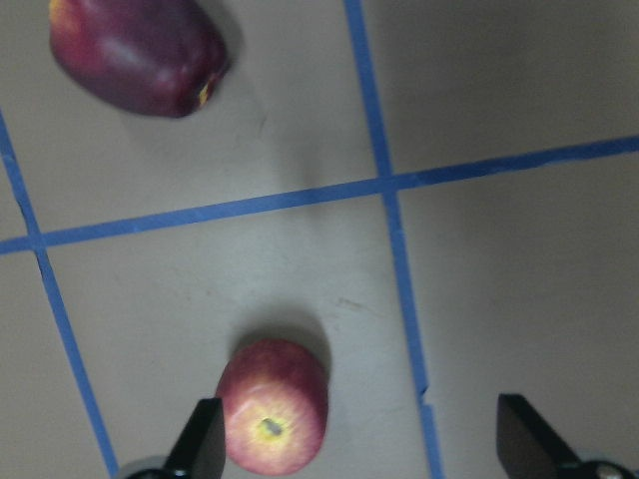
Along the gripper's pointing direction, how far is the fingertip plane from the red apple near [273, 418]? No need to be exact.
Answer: 10 cm.
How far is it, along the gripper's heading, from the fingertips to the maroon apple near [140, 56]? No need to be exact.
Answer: 8 cm.
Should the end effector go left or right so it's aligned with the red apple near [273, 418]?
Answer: Left.
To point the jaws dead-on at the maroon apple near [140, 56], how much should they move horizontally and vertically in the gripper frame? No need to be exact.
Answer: Left by 10 cm; up by 14 cm.
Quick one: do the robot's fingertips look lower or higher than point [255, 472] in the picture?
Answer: Higher.
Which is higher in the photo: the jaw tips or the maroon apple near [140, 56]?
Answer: The maroon apple near [140, 56].
